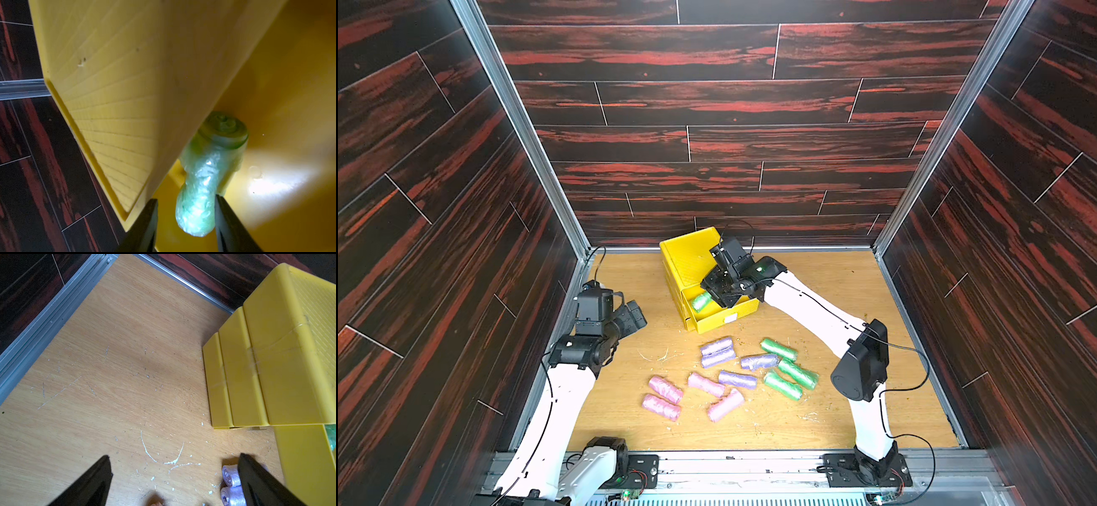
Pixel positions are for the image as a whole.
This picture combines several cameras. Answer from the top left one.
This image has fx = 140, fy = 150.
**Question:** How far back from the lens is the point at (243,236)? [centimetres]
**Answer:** 5.8 centimetres

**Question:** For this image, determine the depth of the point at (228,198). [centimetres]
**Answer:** 14.8 centimetres

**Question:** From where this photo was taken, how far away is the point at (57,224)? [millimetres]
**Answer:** 449 millimetres

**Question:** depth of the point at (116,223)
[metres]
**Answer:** 0.529 metres

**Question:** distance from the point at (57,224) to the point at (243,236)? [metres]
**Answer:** 0.571 metres

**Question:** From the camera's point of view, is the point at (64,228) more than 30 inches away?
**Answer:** No

